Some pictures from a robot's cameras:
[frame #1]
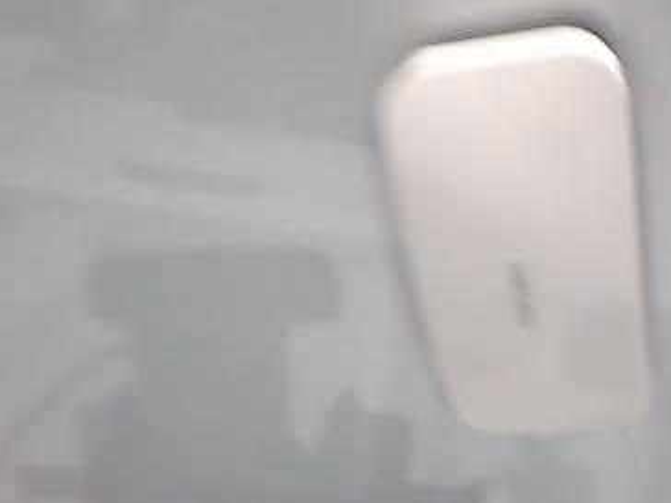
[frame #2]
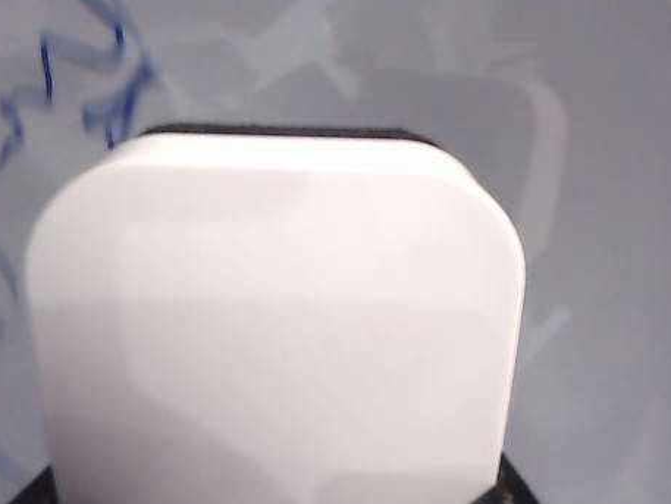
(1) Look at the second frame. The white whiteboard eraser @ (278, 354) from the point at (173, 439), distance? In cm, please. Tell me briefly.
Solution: roughly 1.8 cm
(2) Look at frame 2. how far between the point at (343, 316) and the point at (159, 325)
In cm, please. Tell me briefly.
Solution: Around 2.3 cm.
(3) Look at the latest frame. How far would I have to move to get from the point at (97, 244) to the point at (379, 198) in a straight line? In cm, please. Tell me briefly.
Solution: They're about 3.4 cm apart.
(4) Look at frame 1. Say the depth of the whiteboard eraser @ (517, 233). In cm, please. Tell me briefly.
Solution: Roughly 22.7 cm.
